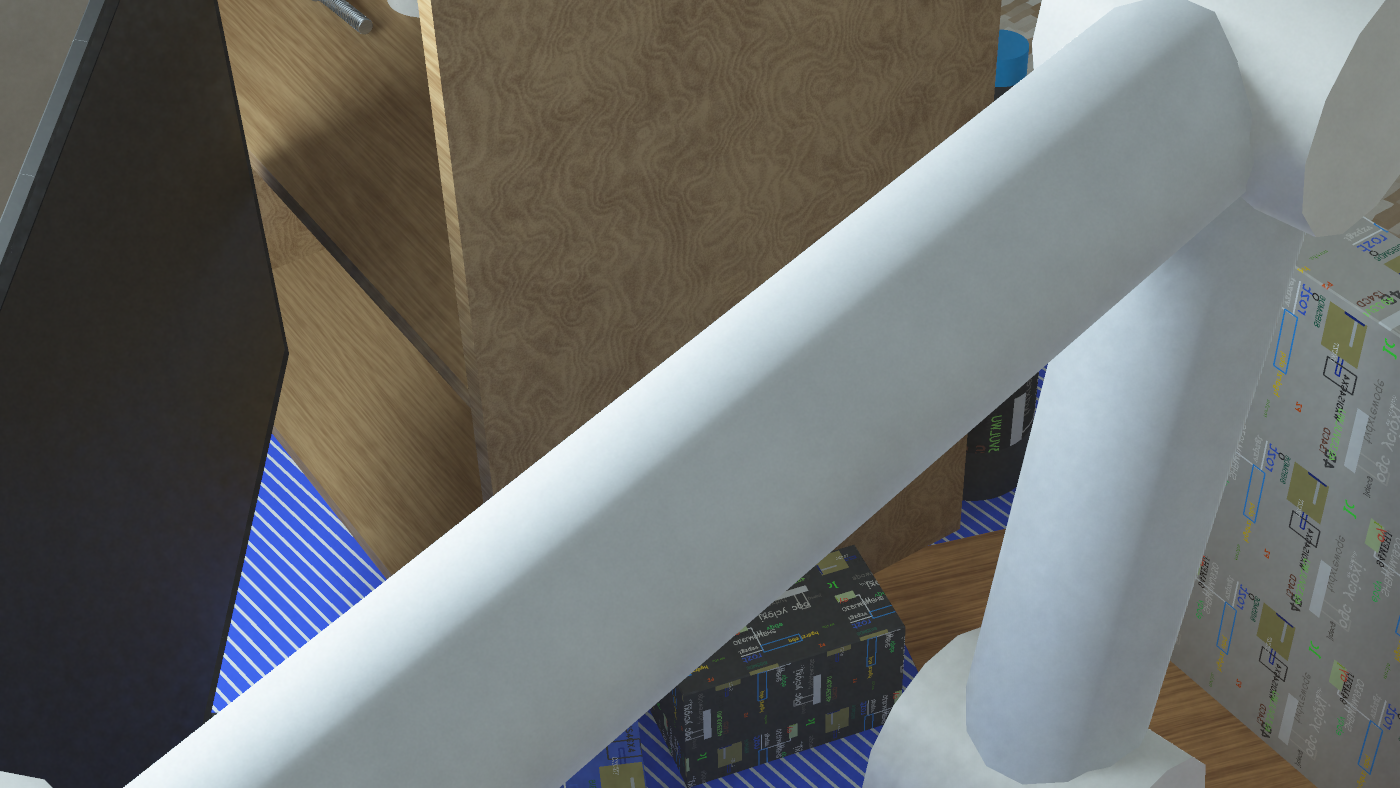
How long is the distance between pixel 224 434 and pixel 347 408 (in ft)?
1.015

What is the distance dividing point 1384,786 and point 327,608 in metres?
0.594

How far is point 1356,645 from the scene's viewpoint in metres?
1.043

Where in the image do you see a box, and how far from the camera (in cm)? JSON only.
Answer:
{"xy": [790, 676], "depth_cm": 110.2}

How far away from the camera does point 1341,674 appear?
1063 millimetres

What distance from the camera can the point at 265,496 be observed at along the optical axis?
1308mm

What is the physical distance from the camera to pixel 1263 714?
3.716 ft

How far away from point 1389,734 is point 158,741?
0.594 meters

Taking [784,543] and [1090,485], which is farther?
[1090,485]

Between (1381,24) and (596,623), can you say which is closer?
(596,623)

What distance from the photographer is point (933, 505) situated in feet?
4.070

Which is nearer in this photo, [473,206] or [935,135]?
[473,206]

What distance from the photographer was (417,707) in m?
0.591

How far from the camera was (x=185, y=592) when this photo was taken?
959 millimetres

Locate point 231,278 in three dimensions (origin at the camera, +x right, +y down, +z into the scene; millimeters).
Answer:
(-236, -58, 1062)

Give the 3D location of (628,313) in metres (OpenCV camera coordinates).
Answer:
(-0.034, -0.038, 1.000)

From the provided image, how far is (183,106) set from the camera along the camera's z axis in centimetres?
97.5

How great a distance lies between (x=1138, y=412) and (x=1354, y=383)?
20.2 cm
